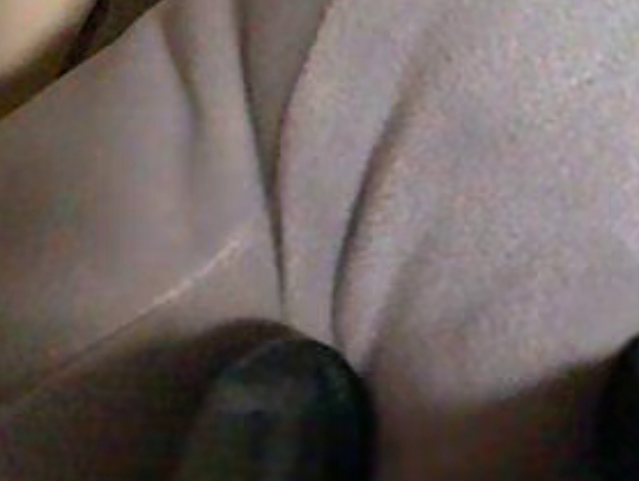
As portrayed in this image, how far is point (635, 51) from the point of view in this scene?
9.8 centimetres

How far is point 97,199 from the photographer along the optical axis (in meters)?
0.103

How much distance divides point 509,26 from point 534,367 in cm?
3.6

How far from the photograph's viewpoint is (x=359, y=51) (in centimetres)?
10.1

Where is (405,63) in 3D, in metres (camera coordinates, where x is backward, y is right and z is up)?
(-0.101, 0.009, 0.019)

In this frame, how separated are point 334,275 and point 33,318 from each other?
31mm

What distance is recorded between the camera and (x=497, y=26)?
99 millimetres

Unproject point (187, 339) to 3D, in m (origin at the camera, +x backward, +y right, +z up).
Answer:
(-0.099, -0.014, -0.010)

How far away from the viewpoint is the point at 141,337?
9.9cm

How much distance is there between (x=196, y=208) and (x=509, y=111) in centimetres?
3.5

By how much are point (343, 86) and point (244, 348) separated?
0.098ft

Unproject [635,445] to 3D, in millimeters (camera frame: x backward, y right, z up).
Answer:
(-87, 30, -20)

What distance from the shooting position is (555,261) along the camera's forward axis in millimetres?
96

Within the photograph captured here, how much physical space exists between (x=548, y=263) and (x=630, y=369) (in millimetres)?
14

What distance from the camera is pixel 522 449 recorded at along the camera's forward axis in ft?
0.308

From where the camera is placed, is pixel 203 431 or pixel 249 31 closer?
pixel 203 431

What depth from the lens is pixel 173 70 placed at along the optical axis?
0.108m

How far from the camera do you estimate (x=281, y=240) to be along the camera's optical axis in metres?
0.102

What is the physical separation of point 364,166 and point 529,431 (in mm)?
33
